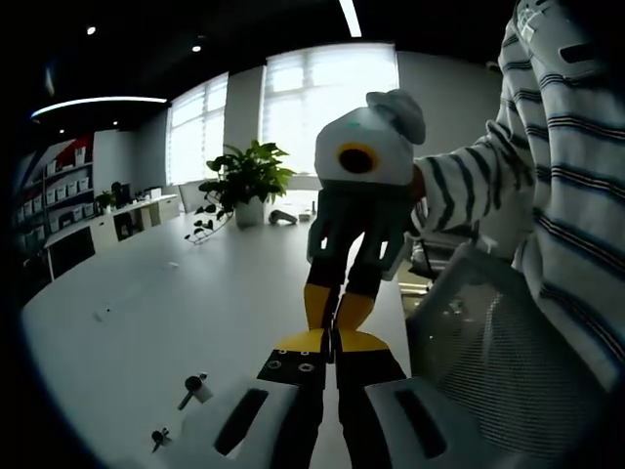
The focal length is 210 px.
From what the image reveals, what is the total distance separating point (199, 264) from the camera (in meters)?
0.489

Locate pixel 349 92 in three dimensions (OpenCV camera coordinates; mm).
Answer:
(269, -1741, 2005)

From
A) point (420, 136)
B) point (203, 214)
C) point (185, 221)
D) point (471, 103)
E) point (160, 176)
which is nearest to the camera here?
point (420, 136)

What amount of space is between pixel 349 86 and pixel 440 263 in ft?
7.239

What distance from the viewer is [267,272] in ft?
1.538

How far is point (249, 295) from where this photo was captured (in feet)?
1.233

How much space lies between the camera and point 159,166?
3.024 metres

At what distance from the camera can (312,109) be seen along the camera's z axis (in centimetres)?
217.3

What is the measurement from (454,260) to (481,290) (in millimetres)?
66

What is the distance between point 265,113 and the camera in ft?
7.521

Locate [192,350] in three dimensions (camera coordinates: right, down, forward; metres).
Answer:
(-0.201, 0.169, 0.227)

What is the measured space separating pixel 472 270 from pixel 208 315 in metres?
0.428

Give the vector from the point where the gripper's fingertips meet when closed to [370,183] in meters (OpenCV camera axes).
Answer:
(0.030, -0.100, 0.035)

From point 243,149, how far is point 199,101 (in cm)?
158.1

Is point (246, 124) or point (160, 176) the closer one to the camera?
point (246, 124)

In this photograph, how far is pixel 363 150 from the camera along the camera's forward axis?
4.97 inches

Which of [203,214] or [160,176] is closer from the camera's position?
[203,214]

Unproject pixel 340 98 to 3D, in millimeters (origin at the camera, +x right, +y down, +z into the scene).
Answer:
(165, -1676, 2054)

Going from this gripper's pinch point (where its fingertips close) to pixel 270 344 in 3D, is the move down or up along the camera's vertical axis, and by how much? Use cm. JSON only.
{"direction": "down", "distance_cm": 9.7}

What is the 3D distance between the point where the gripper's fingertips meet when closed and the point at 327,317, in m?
0.026

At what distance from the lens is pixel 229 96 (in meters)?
2.225

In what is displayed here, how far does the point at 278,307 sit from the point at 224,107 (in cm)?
333.1

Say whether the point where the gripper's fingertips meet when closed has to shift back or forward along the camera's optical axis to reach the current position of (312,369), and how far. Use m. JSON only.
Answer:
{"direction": "back", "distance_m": 0.043}

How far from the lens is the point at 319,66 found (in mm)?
1944

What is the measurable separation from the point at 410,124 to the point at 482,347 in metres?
0.253

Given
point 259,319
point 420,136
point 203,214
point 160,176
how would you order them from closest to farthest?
1. point 420,136
2. point 259,319
3. point 203,214
4. point 160,176

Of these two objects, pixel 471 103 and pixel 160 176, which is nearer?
pixel 471 103
